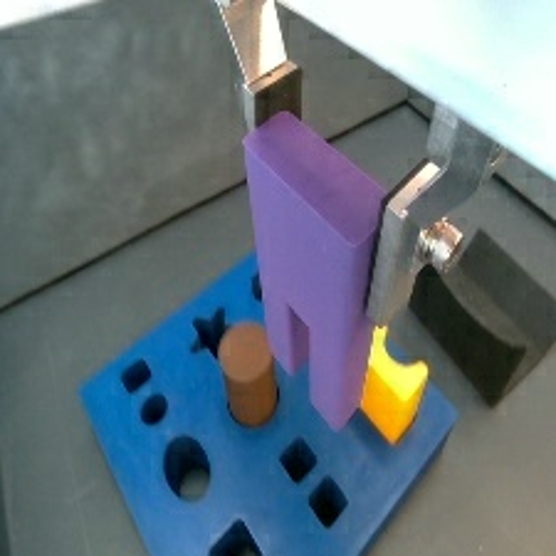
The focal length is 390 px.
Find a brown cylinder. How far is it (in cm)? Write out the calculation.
Pixel: (245, 362)
Edges: (225, 380), (274, 369)
Apparent size = √((274 - 225)² + (380 - 369)²) = 50 px
True size ≈ 3.5 cm
Depth = focal length × true size / apparent size = 390 × 3.5 / 50 = 27.3 cm
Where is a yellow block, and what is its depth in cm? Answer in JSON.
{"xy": [394, 391], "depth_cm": 27.1}
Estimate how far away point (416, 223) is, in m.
0.112
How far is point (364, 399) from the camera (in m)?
0.306
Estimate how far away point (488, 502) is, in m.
0.330
